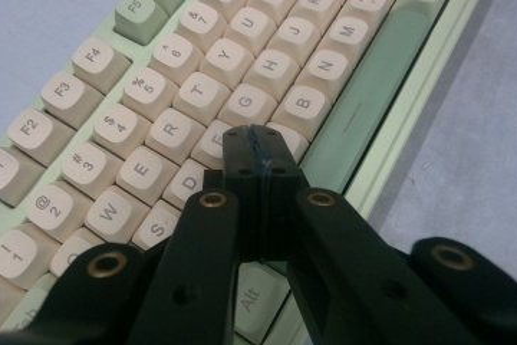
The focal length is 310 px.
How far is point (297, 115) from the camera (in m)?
0.114
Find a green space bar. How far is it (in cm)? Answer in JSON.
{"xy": [331, 161], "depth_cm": 10.8}
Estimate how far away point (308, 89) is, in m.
0.117
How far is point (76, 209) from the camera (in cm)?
11.0
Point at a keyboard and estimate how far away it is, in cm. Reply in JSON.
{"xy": [320, 68], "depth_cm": 12.0}
